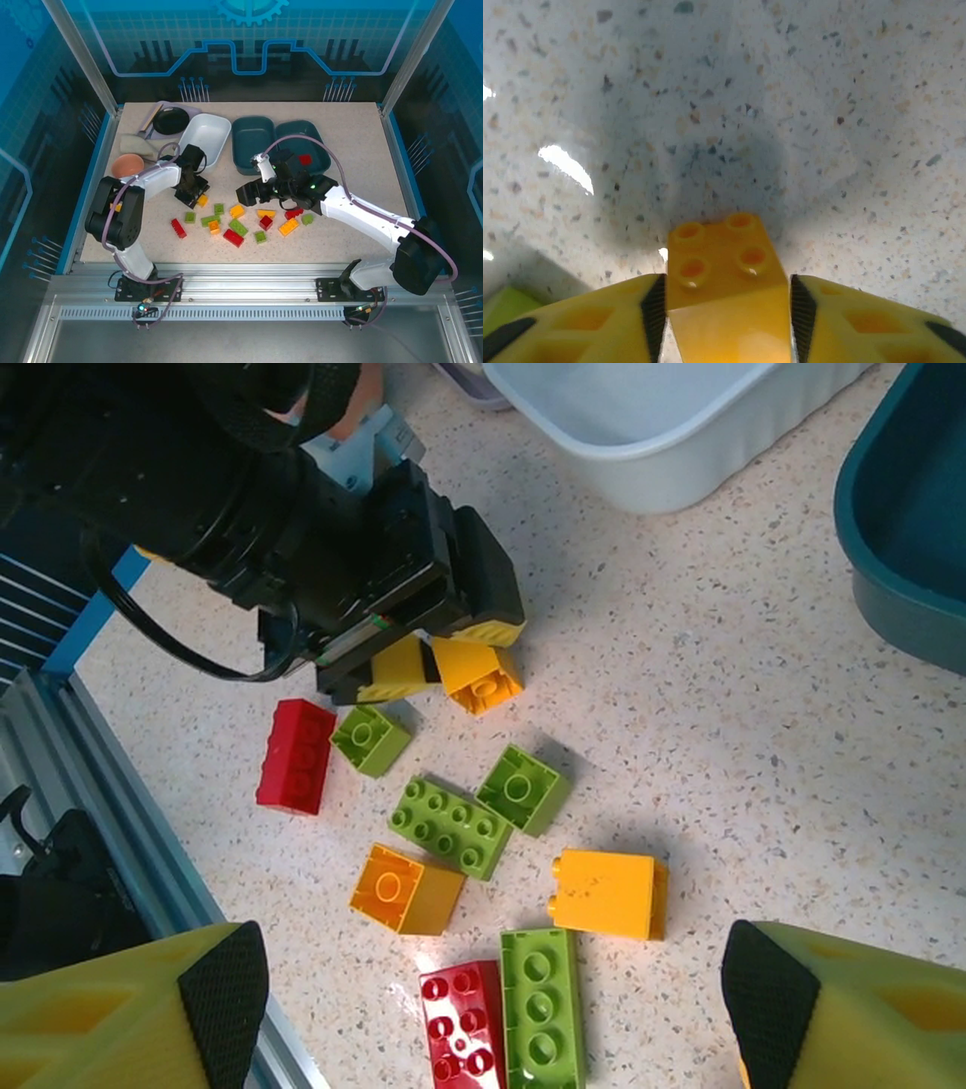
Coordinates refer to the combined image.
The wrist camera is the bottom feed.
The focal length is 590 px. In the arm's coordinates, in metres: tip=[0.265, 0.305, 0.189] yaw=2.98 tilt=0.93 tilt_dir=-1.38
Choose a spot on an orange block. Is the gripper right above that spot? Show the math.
Orange block: pixel (607, 894)
Where the gripper would land: (676, 963)
Error right in the image ≈ -0.018 m
Error up in the image ≈ 0.025 m
Image right, in the arm's axes = (cos(yaw), sin(yaw)) = (cos(2.98), sin(2.98)) = (-0.987, 0.161)
Image up, in the arm's axes = (-sin(yaw), cos(yaw)) = (-0.161, -0.987)
Move = error right × image right + error up × image up = -0.018 × (-0.987, 0.161) + 0.025 × (-0.161, -0.987) = (0.014, -0.028) m
Goal = tip + move = (0.265, 0.305) + (0.014, -0.028) = (0.279, 0.277) m
Distance to move = √(0.014² + (-0.028)²) = 0.031 m
Lined up (within 0.02 m)? 0.031 ≥ 0.02, so no
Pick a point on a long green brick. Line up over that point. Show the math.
Long green brick: pixel (544, 1014)
Where the gripper would land: (676, 963)
Error right in the image ≈ -0.057 m
Error up in the image ≈ -0.019 m
Image right, in the arm's axes = (cos(yaw), sin(yaw)) = (cos(2.98), sin(2.98)) = (-0.987, 0.161)
Image up, in the arm's axes = (-sin(yaw), cos(yaw)) = (-0.161, -0.987)
Move = error right × image right + error up × image up = -0.057 × (-0.987, 0.161) + (-0.019) × (-0.161, -0.987) = (0.059, 0.010) m
Goal = tip + move = (0.265, 0.305) + (0.059, 0.010) = (0.324, 0.315) m
Distance to move = √(0.059² + 0.010²) = 0.060 m
Lined up to begin with (within 0.02 m)? 0.060 ≥ 0.02, so no
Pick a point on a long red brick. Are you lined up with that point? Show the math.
Long red brick: pixel (466, 1029)
Where the gripper would land: (676, 963)
Error right in the image ≈ -0.086 m
Error up in the image ≈ -0.025 m
Image right, in the arm's axes = (cos(yaw), sin(yaw)) = (cos(2.98), sin(2.98)) = (-0.987, 0.161)
Image up, in the arm's axes = (-sin(yaw), cos(yaw)) = (-0.161, -0.987)
Move = error right × image right + error up × image up = -0.086 × (-0.987, 0.161) + (-0.025) × (-0.161, -0.987) = (0.089, 0.011) m
Goal = tip + move = (0.265, 0.305) + (0.089, 0.011) = (0.354, 0.316) m
Distance to move = √(0.089² + 0.011²) = 0.090 m
Lined up (within 0.02 m)? 0.090 ≥ 0.02, so no
